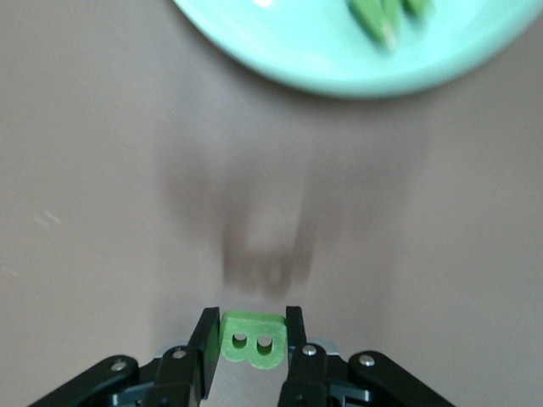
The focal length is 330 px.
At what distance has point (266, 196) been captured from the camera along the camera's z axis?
0.177 m

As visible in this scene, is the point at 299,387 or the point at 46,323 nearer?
the point at 299,387

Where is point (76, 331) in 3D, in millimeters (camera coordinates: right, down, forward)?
(-114, 73, 189)

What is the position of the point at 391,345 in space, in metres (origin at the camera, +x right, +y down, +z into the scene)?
(0.070, 0.083, 0.193)

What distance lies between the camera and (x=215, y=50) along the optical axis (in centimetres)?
16.3

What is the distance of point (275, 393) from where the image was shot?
197mm

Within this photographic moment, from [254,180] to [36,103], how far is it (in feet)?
0.390

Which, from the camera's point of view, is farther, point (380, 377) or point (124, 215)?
point (124, 215)

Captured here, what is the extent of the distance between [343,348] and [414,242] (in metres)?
0.074

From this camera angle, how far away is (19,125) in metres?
0.169

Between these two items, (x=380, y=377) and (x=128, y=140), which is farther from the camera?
(x=128, y=140)

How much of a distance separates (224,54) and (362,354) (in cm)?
14.7

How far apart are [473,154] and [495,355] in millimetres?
122

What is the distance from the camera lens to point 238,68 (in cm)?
16.5

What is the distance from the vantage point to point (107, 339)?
0.190 metres

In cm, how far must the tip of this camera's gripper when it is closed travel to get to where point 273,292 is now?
2.7

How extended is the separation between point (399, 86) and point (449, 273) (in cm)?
11.0

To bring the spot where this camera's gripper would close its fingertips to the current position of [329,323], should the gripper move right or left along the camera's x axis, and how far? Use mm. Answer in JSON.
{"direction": "right", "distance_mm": 43}

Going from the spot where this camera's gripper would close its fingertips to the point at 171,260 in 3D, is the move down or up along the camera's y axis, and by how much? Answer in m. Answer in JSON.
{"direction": "up", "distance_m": 0.029}

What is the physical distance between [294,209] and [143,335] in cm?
11.4

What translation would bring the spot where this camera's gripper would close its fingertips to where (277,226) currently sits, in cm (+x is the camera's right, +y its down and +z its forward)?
(1.3, -4.8, 1.6)

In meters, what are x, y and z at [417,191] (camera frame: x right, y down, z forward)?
(0.078, -0.007, 0.177)

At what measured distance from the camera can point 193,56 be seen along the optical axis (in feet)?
0.538

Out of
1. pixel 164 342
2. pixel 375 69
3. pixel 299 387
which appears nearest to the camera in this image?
pixel 299 387

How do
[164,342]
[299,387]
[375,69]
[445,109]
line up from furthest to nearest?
[164,342] → [445,109] → [375,69] → [299,387]

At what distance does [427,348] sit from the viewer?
193mm

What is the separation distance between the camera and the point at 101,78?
16.6 cm
